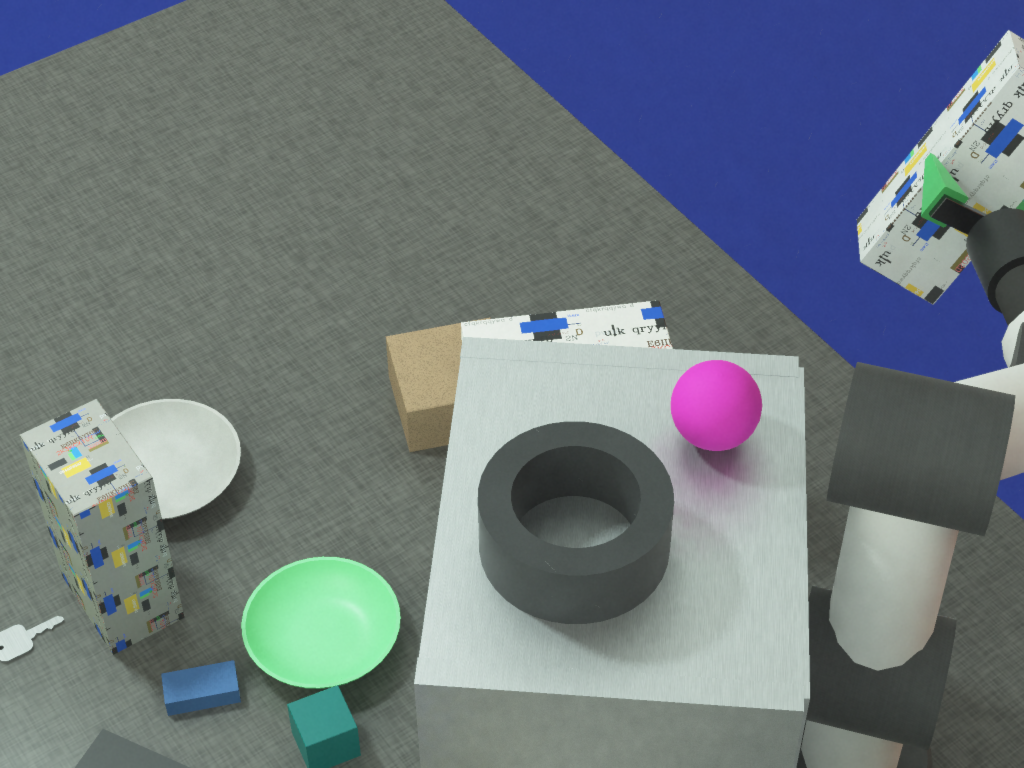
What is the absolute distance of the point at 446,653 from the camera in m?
1.12

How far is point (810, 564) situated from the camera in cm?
154.6

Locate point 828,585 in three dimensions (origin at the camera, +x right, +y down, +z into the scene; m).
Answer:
(0.249, 0.159, 1.532)

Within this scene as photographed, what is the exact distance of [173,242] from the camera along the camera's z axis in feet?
5.89

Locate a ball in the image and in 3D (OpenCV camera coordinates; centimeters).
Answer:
[716,405], at (12.4, 1.3, 117.9)

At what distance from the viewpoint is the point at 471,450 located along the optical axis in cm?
122.2

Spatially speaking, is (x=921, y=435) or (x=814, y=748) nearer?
(x=921, y=435)

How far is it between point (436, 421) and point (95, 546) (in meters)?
0.33

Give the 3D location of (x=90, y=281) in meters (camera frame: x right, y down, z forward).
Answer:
(-0.382, -0.093, 1.762)

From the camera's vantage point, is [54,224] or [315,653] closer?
[315,653]

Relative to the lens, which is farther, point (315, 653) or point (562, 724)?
point (315, 653)

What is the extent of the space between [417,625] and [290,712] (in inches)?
5.52

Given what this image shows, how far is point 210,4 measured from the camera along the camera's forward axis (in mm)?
2032

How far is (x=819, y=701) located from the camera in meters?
1.28

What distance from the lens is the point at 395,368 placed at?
1619mm

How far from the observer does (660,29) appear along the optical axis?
3.34 metres

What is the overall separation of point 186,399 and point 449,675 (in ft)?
2.06

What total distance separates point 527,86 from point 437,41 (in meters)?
0.12
